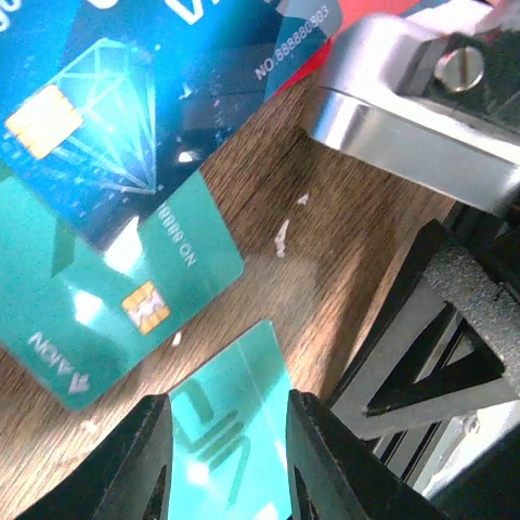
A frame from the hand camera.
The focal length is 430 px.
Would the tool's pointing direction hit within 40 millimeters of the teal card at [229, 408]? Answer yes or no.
yes
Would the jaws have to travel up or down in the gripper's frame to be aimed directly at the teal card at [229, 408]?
down
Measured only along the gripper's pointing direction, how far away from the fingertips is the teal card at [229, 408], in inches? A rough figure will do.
1 inch
